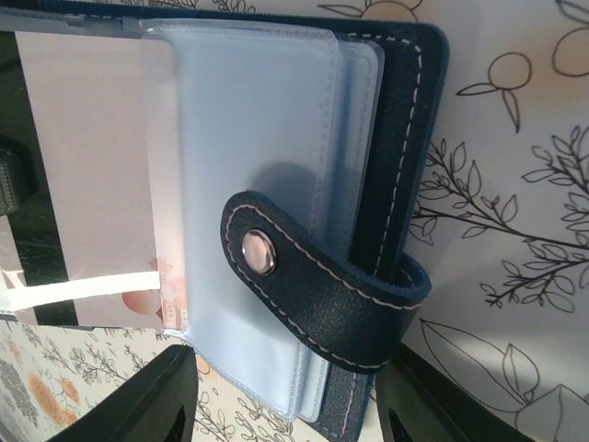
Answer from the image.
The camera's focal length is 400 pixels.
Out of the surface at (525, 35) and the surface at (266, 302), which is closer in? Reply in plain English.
The surface at (525, 35) is closer.
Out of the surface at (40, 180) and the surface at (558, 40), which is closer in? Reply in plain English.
The surface at (558, 40) is closer.
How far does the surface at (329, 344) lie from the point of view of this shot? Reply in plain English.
That's 7.7 centimetres.
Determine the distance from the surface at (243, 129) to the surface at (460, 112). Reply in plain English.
It comes to 4.1 centimetres.
